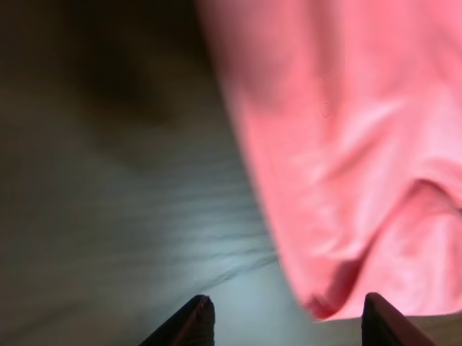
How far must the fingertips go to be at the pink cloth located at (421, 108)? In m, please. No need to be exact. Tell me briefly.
About 0.14 m straight-line.
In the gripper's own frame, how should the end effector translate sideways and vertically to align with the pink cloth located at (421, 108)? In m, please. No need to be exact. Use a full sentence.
It's 0.08 m right and 0.03 m up in the gripper's frame.
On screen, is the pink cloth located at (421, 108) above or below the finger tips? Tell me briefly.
The pink cloth located at (421, 108) appears above the finger tips in the image.
